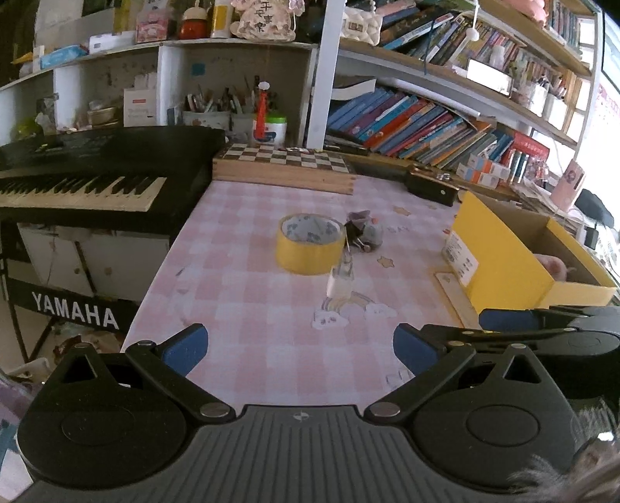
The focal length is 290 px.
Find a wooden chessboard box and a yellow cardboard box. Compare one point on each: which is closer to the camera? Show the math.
Wooden chessboard box: at (300, 168), depth ≈ 54.8 cm
Yellow cardboard box: at (496, 238), depth ≈ 31.3 cm
Comparison: 31.3 < 54.8
Closer to the camera: yellow cardboard box
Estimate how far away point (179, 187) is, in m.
0.465
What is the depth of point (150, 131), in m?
0.612
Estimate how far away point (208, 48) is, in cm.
72.0
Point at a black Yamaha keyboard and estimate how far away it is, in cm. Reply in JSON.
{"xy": [123, 178], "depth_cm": 48.4}
